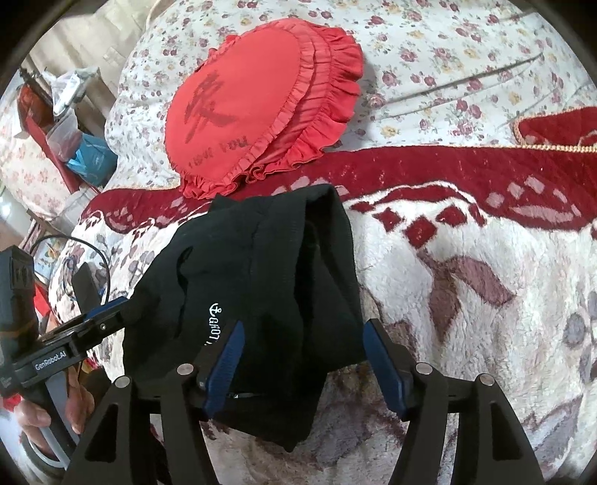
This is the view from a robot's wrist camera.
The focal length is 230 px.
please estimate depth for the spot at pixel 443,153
20.1 centimeters

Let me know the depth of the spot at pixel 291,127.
27.3 centimeters

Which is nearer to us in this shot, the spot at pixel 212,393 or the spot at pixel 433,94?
The spot at pixel 212,393

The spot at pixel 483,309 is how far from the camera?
11.0 centimeters

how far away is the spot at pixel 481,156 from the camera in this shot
17.7 centimeters

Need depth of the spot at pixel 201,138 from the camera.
30.7 centimeters

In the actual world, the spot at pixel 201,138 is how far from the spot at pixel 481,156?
39.3 centimeters

